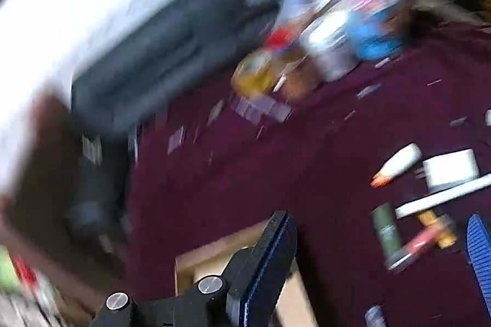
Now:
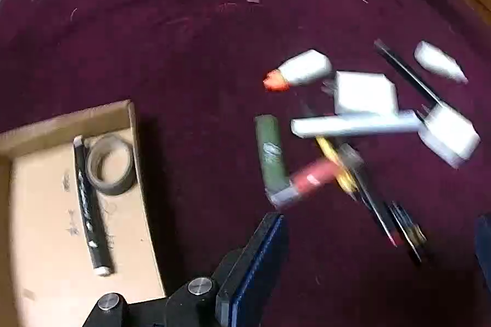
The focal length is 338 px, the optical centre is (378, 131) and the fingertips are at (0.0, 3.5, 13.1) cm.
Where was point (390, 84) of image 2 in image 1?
[470, 153]
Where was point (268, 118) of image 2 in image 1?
[381, 207]
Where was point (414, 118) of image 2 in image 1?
out of view
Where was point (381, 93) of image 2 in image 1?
[461, 165]
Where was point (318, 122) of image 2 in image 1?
[418, 202]
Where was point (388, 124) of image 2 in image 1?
[472, 186]
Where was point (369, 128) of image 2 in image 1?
[458, 194]
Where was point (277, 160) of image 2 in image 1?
[393, 235]
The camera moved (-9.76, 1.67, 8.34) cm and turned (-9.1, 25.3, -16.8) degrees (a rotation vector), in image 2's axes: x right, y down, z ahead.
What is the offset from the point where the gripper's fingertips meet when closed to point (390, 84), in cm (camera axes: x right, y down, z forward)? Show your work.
Match in image 1: (470, 153)
Lens distortion: small
Corrected for the turn = (470, 153) rotated by (9.1, -25.3, 16.8) degrees = (318, 103)
Parallax in x = 318 − 390 = -72 px
Pixels from centre = 318 − 378 = -60 px
Depth = (focal length × move right − pixels from centre × move ahead) / parallax = (338 × (-9.76) − (-60) × 8.34) / (-72) = (-3298.88 − (-500.4)) / (-72) = -2798.48 / (-72) = 38.9 cm
Right of the camera = (x − centre x) × depth / focal length = (390 − 378) × 38.9 / 338 = 1.4 cm
Down from the camera = (y − centre y) × depth / focal length = (84 − 131) × 38.9 / 338 = -5.4 cm
From the fingertips = (right, down, depth) − fingertips = (1.4, -5.4, 38.9) − (0.0, 3.5, 13.1) = (1.4, -8.9, 25.8) cm
Between the fingers? no
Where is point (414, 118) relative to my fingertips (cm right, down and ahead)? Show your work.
Match in image 1: out of view, so can't triangulate
Depth ≈ 38.3 cm
Right of the camera = (x − centre x) × depth / focal length = (414 − 378) × 38.3 / 338 = 4.1 cm
Down from the camera = (y − centre y) × depth / focal length = (118 − 131) × 38.3 / 338 = -1.5 cm
From the fingertips = (right, down, depth) − fingertips = (4.1, -1.5, 38.3) − (0.0, 3.5, 13.1) = (4.1, -5.0, 25.2) cm
Between the fingers? no
